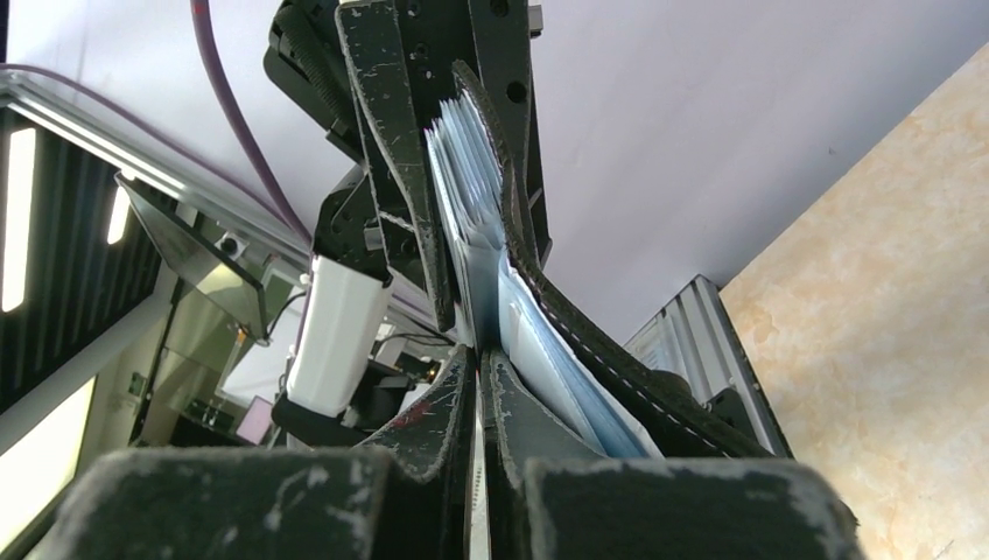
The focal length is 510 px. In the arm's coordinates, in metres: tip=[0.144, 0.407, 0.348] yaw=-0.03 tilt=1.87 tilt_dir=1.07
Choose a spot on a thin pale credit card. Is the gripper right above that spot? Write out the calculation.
Thin pale credit card: at (476, 309)
Where the gripper would land: below the picture
Gap right in the picture ≈ 0.013 m
Gap up in the picture ≈ -0.007 m, after correcting for the viewing angle (in raw pixels, the point is above the landing spot)
Picture right, in the arm's axes = (cos(yaw), sin(yaw)) = (cos(-0.03), sin(-0.03)) = (1.000, -0.030)
Picture up, in the arm's axes = (-sin(yaw), cos(yaw)) = (0.030, 1.000)
Move = gap right × picture right + gap up × picture up = 0.013 × (1.000, -0.030) + (-0.007) × (0.030, 1.000) = (0.013, -0.007) m
Goal = tip + move = (0.144, 0.407) + (0.013, -0.007) = (0.157, 0.400) m
Distance to move = √(0.013² + (-0.007)²) = 0.015 m
Lined up (within 0.02 m)? 0.015 < 0.02, so yes
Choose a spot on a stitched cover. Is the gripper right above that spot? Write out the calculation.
Stitched cover: at (560, 315)
Where the gripper would land: below the picture
Gap right in the picture ≈ 0.031 m
Gap up in the picture ≈ -0.037 m, after correcting for the viewing angle (in raw pixels, the point is above the landing spot)
Picture right, in the arm's axes = (cos(yaw), sin(yaw)) = (cos(-0.03), sin(-0.03)) = (1.000, -0.030)
Picture up, in the arm's axes = (-sin(yaw), cos(yaw)) = (0.030, 1.000)
Move = gap right × picture right + gap up × picture up = 0.031 × (1.000, -0.030) + (-0.037) × (0.030, 1.000) = (0.030, -0.038) m
Goal = tip + move = (0.144, 0.407) + (0.030, -0.038) = (0.174, 0.369) m
Distance to move = √(0.030² + (-0.038)²) = 0.048 m
Lined up (within 0.02 m)? 0.048 ≥ 0.02, so no
